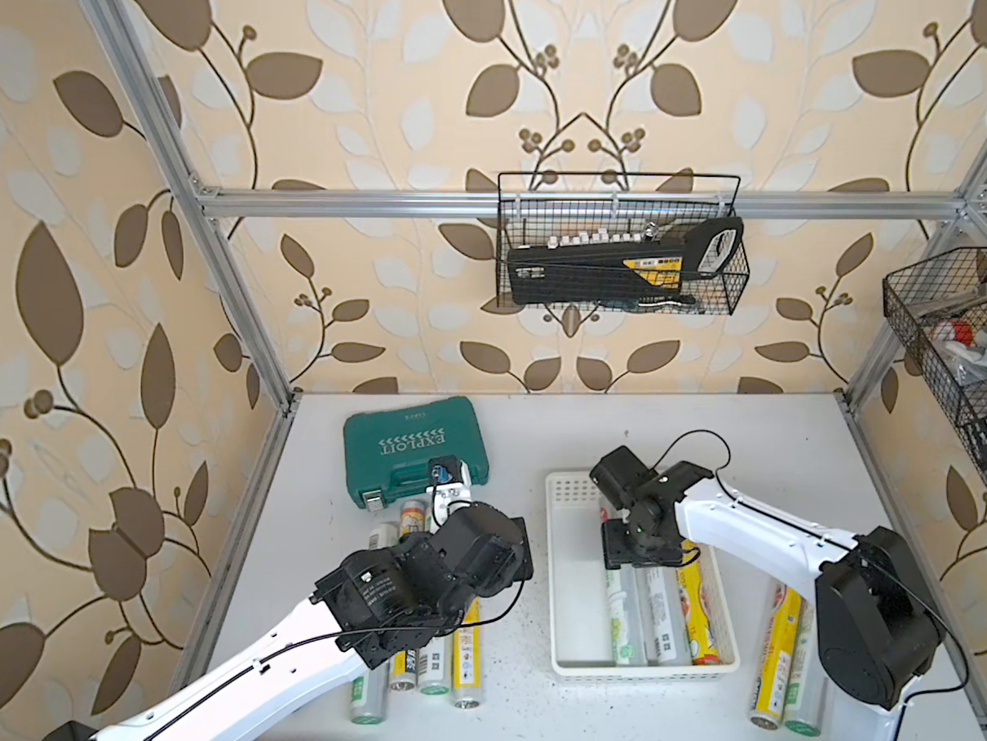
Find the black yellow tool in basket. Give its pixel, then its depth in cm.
(657, 266), 82.9 cm
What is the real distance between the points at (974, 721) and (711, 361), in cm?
71.4
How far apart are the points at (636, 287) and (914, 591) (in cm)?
52.9
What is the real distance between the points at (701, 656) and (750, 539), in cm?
34.6
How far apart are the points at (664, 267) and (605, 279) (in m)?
0.082
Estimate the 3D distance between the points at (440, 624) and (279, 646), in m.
0.122
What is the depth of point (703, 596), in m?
0.913
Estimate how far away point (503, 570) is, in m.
0.538
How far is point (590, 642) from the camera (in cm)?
89.7
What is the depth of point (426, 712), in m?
0.848
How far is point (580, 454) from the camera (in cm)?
112.9
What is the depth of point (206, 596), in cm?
100.8
